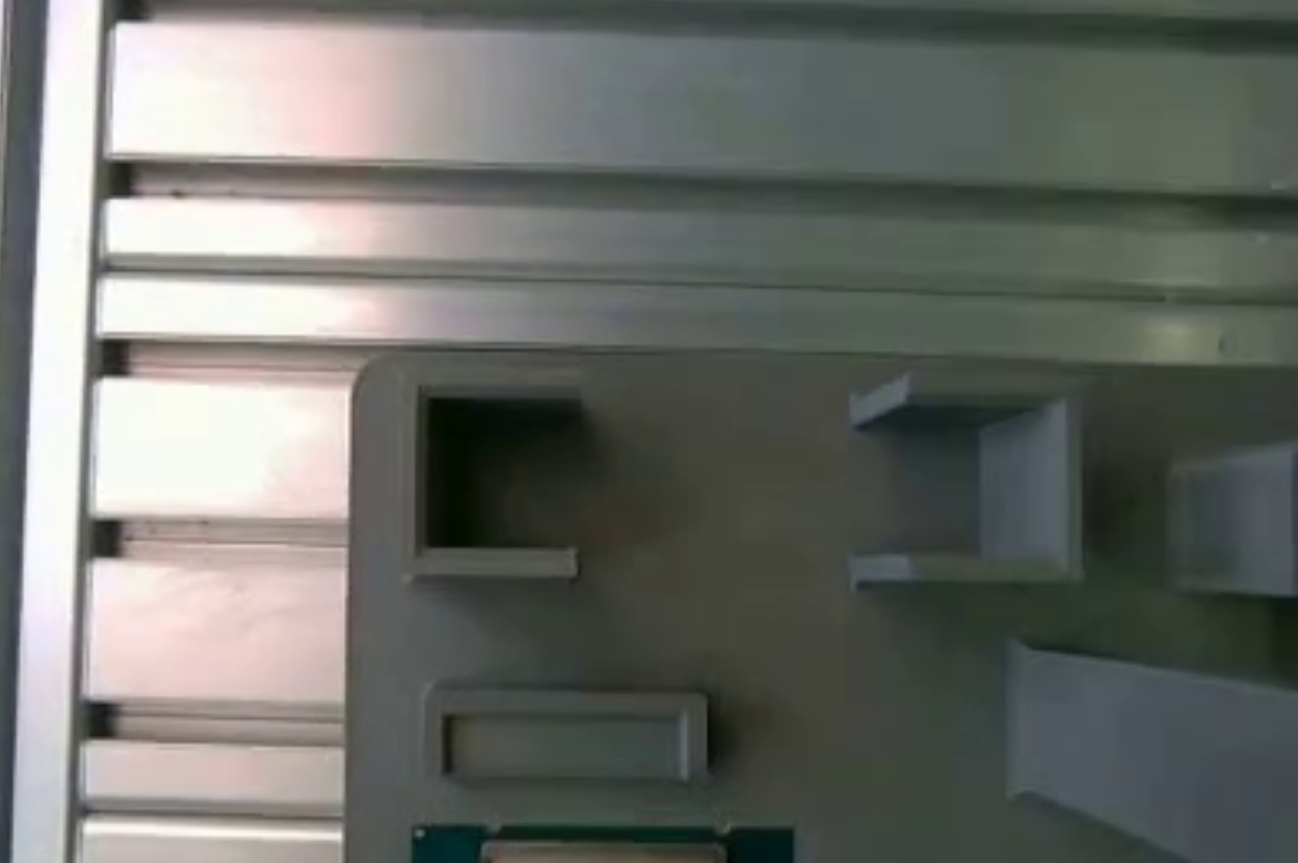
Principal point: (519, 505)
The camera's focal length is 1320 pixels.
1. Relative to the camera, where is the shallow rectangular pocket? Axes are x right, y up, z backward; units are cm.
0.9, -4.8, -27.0
